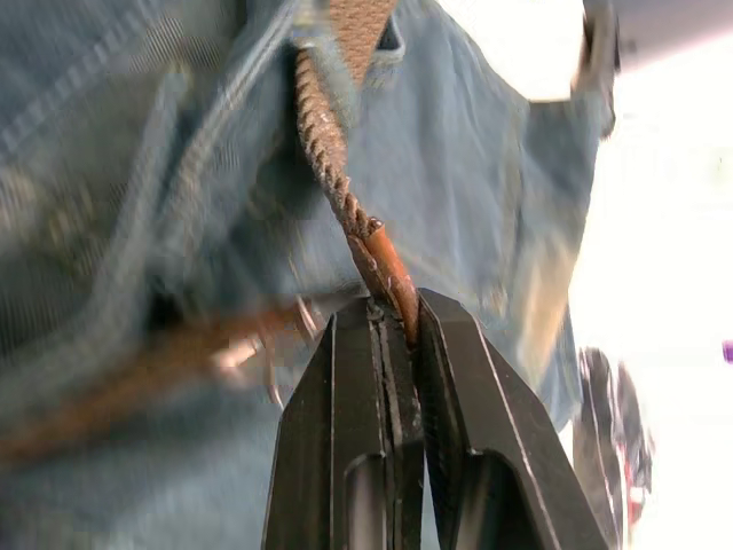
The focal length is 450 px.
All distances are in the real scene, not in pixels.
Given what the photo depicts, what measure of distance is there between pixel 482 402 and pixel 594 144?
0.28 m

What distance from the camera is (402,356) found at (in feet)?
0.23

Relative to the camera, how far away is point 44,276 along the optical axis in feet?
0.35

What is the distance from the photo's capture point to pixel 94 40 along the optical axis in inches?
4.85

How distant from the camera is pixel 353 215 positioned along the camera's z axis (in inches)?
3.49

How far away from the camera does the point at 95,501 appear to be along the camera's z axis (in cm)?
10.2

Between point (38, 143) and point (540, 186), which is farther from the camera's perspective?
point (540, 186)

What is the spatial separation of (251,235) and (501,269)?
0.17 metres

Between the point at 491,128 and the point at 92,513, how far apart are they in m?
0.27

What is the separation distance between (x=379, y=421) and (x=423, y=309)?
0.02 metres

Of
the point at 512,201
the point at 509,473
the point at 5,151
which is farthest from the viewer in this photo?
the point at 512,201

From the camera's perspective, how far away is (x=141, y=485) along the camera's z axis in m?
0.11

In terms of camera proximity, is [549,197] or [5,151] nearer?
[5,151]

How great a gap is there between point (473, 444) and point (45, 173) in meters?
0.12

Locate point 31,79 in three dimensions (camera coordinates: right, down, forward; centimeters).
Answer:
(-8.6, -4.9, 11.3)

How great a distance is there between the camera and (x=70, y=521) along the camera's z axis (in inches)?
3.85

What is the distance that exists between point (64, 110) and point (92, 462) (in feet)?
0.29

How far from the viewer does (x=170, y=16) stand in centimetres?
13.2

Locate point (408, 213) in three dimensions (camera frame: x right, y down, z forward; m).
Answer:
(0.020, -0.028, 0.216)

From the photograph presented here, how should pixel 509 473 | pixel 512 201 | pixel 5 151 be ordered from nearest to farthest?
pixel 509 473
pixel 5 151
pixel 512 201

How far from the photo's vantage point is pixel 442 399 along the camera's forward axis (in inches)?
2.50

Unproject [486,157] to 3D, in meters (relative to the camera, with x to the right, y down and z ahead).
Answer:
(0.072, -0.069, 0.270)
